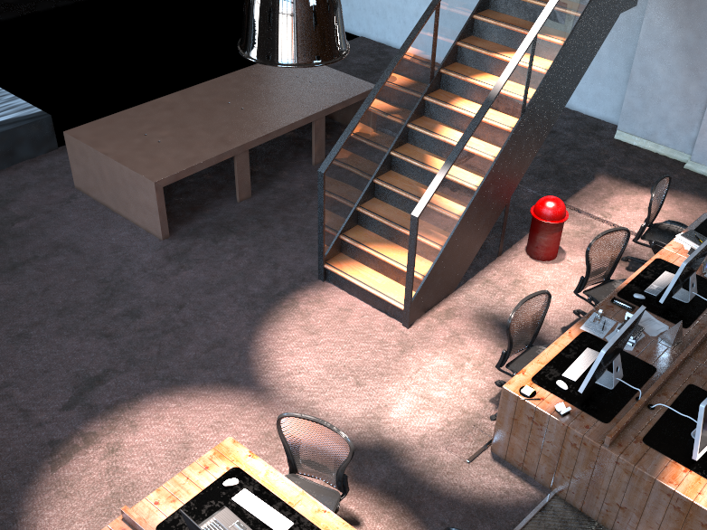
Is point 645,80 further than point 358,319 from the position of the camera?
Yes

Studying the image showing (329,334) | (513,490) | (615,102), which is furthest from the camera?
(615,102)

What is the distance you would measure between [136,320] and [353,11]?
8.41 m

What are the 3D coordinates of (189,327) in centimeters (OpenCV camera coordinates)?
(-157, 60, 773)

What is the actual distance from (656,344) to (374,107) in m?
3.47

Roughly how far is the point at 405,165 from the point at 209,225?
240 cm

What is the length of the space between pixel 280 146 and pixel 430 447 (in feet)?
18.2

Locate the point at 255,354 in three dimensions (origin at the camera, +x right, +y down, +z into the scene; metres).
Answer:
(-0.91, 0.83, 7.44)

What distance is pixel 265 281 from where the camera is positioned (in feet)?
27.5

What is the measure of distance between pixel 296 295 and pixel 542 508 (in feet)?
10.9

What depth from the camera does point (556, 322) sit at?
7927 millimetres

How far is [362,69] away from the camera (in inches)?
517

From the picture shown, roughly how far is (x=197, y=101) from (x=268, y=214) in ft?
6.16

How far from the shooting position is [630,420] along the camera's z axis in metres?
5.79

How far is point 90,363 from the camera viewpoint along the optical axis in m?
7.31

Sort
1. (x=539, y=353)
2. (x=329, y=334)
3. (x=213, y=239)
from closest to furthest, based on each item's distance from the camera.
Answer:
1. (x=539, y=353)
2. (x=329, y=334)
3. (x=213, y=239)

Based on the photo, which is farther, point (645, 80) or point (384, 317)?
point (645, 80)

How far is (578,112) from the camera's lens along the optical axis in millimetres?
12034

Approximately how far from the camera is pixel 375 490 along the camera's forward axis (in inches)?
244

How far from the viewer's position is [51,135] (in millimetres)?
10444

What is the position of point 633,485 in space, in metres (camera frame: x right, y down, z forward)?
(1.99, 1.57, 5.56)

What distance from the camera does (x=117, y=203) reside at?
9268 mm

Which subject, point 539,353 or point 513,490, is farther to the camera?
point 539,353
